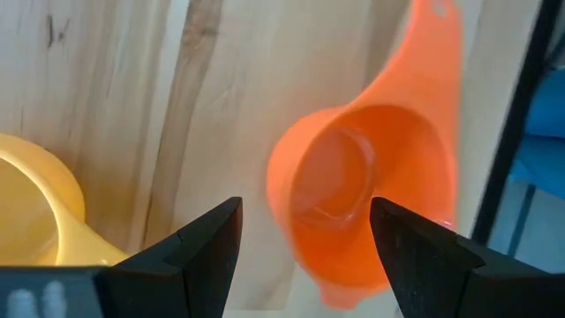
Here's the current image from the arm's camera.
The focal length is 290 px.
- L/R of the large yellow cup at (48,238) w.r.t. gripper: left
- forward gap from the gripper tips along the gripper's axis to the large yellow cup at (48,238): 1.3 cm
